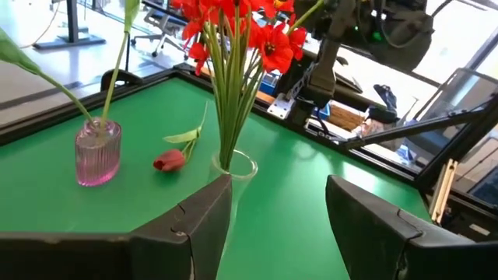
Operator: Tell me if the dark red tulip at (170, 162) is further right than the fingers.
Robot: no
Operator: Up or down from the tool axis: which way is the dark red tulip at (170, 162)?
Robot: down
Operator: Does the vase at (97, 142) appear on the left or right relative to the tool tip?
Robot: left
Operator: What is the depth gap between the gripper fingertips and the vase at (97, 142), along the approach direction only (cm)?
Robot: 20
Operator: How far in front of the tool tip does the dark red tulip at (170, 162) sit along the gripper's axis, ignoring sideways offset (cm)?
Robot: 25
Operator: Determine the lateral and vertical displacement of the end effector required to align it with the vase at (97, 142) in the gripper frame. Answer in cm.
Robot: left 20 / down 5
